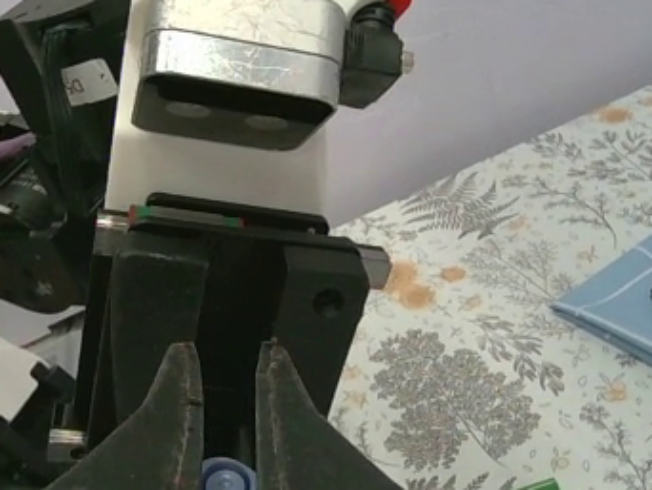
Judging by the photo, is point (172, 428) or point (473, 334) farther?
point (473, 334)

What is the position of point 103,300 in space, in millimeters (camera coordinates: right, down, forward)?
(-60, 15, 197)

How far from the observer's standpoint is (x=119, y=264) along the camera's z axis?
169 millimetres

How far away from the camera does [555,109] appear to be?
0.85 m

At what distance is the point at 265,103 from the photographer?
159 mm

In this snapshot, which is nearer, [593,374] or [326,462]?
[326,462]

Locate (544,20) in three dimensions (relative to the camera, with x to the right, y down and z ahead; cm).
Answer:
(21.9, -22.9, 79.6)

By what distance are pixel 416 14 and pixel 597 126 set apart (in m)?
0.22

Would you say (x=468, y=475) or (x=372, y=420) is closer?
(x=468, y=475)

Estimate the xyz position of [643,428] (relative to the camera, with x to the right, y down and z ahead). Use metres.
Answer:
(0.198, 0.115, 0.489)

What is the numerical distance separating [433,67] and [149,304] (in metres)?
0.66

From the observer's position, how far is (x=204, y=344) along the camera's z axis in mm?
196

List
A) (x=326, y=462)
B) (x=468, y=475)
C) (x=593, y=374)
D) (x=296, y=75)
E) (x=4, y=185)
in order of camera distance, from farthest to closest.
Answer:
(x=593, y=374)
(x=468, y=475)
(x=4, y=185)
(x=296, y=75)
(x=326, y=462)

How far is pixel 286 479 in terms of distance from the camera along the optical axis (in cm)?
8.2

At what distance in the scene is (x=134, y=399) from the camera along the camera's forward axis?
178mm

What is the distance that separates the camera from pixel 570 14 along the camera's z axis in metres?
0.80

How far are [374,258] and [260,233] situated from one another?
36mm

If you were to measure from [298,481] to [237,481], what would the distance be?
1.58 inches

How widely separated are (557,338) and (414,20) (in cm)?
35.0

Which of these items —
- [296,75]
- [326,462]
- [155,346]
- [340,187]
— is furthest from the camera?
[340,187]

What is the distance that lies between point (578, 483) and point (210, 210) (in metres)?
0.37

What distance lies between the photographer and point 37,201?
289mm

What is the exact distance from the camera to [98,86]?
0.23 metres
